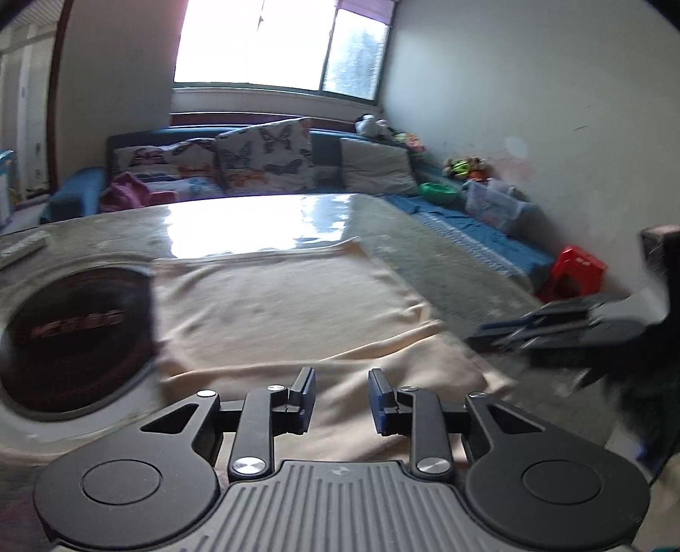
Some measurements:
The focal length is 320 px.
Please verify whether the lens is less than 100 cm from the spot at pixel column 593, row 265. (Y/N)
N

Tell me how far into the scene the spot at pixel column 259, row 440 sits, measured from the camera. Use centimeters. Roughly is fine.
7 cm

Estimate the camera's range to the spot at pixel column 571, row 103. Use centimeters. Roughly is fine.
132 cm

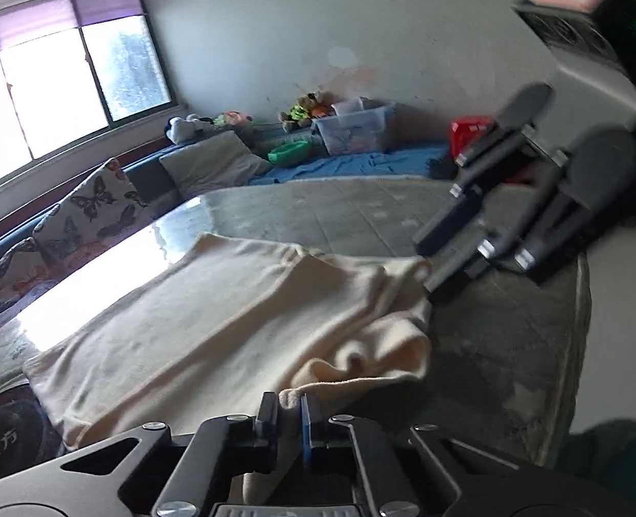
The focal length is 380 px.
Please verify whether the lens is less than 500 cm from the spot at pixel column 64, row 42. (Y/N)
Y

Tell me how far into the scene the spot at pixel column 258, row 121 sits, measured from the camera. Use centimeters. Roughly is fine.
269 cm

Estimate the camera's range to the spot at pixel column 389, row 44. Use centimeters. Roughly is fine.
190 cm

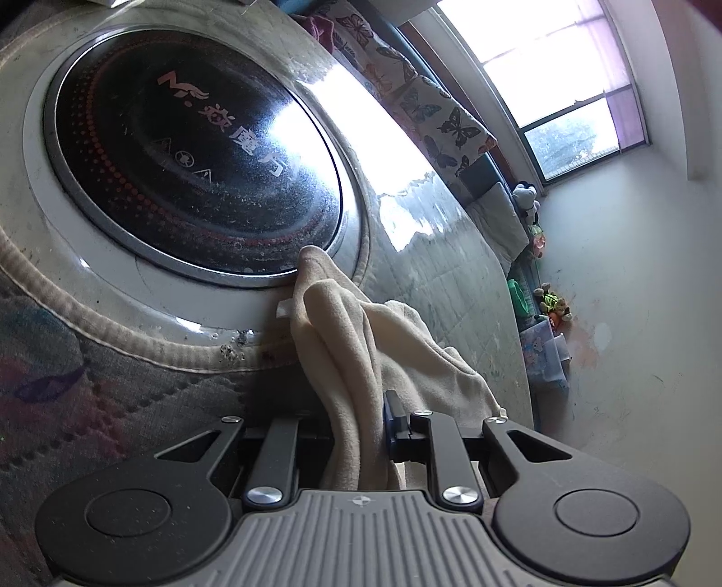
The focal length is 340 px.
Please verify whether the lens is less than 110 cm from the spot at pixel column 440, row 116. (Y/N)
N

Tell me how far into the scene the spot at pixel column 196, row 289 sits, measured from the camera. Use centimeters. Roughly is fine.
13 cm

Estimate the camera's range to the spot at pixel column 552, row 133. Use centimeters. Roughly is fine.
230 cm

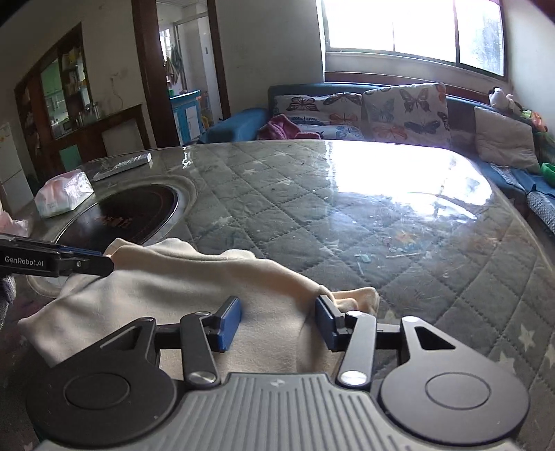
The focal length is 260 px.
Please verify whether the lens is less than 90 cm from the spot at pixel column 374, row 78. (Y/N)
N

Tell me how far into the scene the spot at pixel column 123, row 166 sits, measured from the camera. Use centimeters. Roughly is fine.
51 cm

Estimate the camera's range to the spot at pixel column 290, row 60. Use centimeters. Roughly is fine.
157 cm

